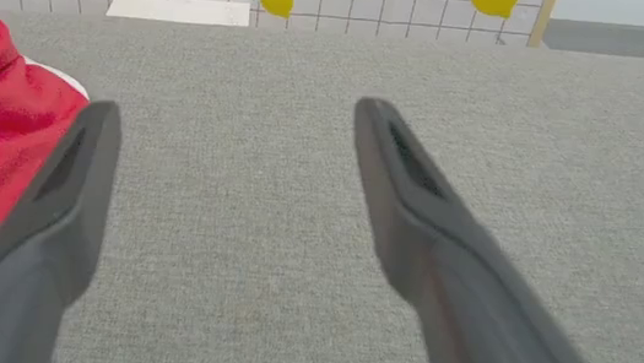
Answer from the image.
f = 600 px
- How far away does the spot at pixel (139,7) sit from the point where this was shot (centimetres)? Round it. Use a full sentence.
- In camera coordinates, the spot at pixel (139,7) has a depth of 90 cm.
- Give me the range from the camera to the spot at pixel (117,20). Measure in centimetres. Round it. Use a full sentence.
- The spot at pixel (117,20) lies at roughly 43 cm from the camera.
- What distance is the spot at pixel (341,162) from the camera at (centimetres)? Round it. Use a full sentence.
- The spot at pixel (341,162) has a depth from the camera of 34 cm.
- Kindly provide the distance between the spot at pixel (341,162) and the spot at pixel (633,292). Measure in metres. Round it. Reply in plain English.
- Straight-line distance, the spot at pixel (341,162) to the spot at pixel (633,292): 0.14 m.
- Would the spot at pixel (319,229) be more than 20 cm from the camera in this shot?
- yes
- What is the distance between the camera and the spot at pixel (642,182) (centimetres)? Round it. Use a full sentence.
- The spot at pixel (642,182) has a depth from the camera of 36 cm.
